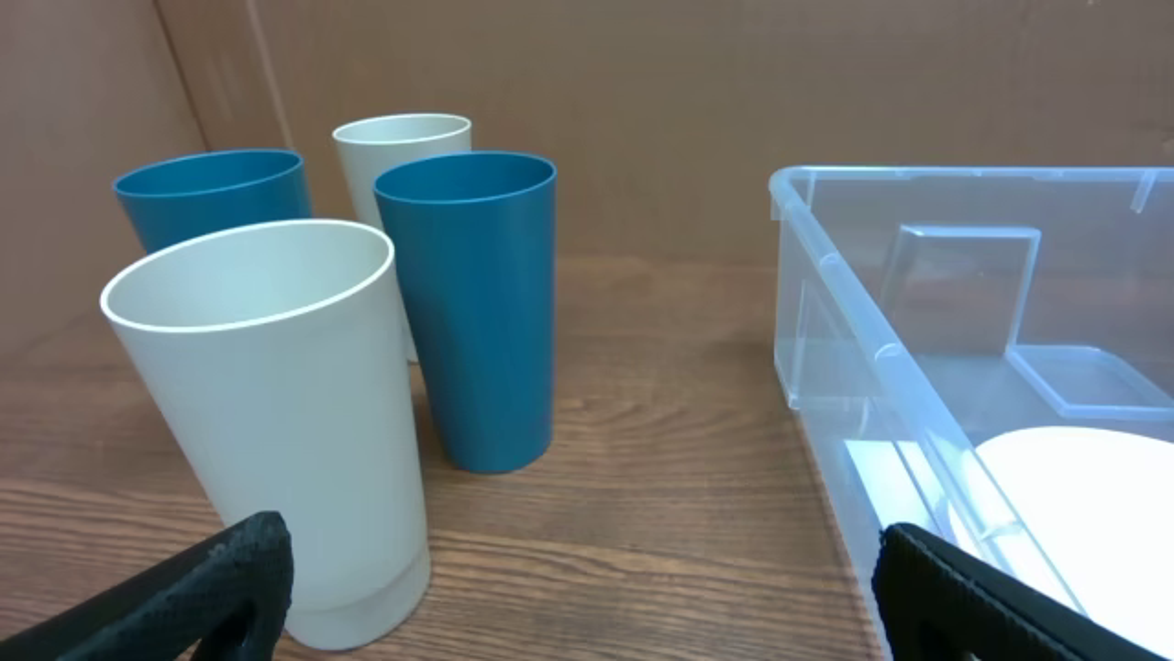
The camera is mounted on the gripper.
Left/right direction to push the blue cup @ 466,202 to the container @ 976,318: right.
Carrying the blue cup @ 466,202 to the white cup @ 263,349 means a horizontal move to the left in the frame.
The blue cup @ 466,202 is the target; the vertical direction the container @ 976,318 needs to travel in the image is up.
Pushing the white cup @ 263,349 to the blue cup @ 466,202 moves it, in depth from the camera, farther
